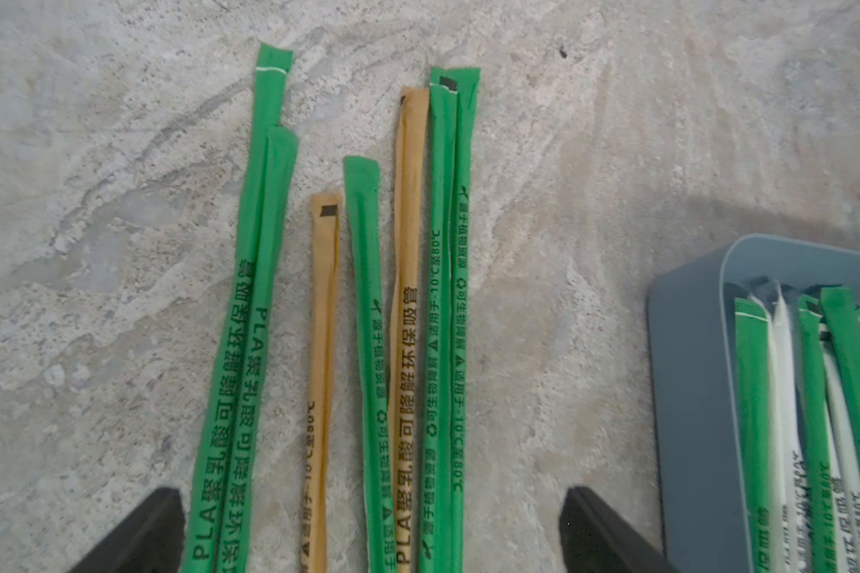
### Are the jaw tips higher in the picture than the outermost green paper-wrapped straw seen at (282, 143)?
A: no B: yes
A

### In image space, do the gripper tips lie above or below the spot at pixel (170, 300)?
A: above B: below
B

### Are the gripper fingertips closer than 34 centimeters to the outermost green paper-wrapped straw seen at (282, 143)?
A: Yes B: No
A

